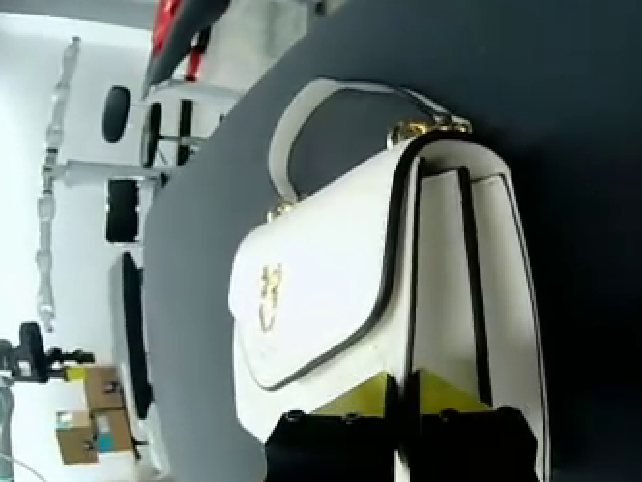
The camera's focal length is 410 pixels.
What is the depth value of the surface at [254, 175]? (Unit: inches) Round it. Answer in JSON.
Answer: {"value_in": 15}
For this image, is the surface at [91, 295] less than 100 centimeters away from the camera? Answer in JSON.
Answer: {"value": false}
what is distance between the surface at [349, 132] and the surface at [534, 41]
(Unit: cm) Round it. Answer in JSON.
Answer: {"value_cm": 13}
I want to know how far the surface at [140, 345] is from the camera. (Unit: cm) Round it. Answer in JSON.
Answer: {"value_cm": 156}
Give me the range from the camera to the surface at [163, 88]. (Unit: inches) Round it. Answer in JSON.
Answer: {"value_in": 52}
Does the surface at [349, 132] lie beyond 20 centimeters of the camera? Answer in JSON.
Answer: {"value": true}
